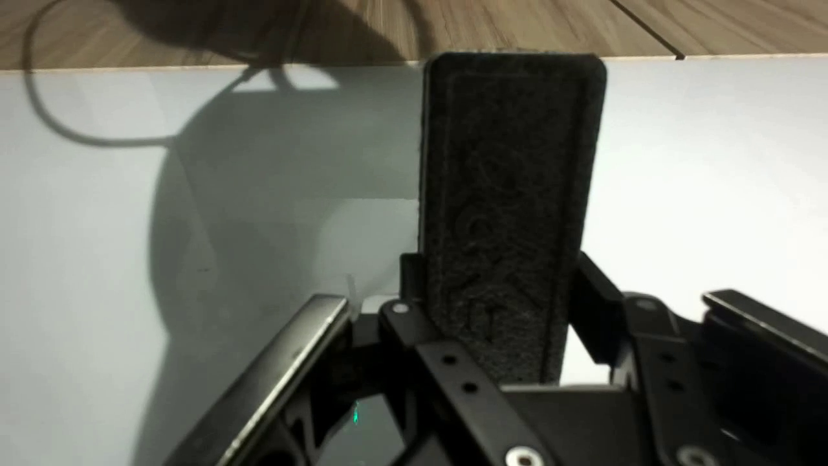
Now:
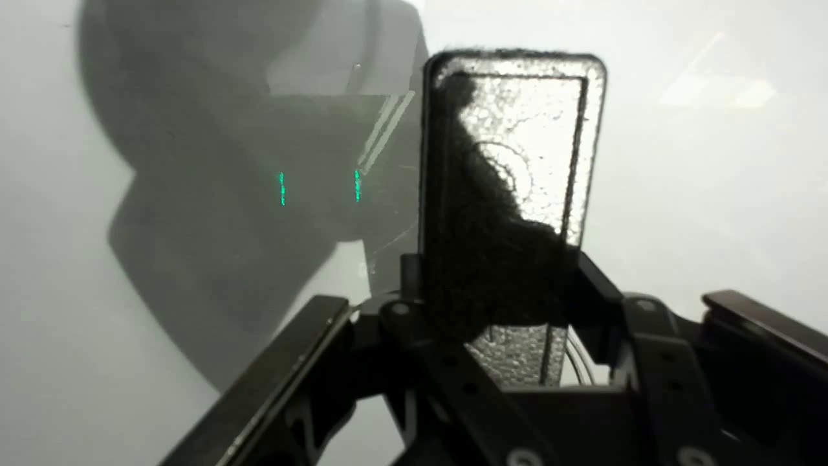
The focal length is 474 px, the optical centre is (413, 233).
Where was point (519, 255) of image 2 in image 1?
moved
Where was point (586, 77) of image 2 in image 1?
moved
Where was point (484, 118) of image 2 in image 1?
moved
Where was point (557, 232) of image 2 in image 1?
moved
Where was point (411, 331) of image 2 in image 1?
on the gripper
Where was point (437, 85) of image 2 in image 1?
moved
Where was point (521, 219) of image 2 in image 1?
moved
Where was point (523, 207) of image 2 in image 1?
moved
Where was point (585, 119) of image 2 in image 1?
moved
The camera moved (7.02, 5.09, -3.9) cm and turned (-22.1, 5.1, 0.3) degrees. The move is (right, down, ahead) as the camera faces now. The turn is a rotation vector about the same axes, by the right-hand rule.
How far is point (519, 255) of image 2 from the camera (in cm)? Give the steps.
Same point in image 1: it moved, so can't triangulate
Depth ≈ 16.1 cm
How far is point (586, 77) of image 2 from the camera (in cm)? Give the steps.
Same point in image 1: it moved, so can't triangulate
Depth ≈ 14.9 cm
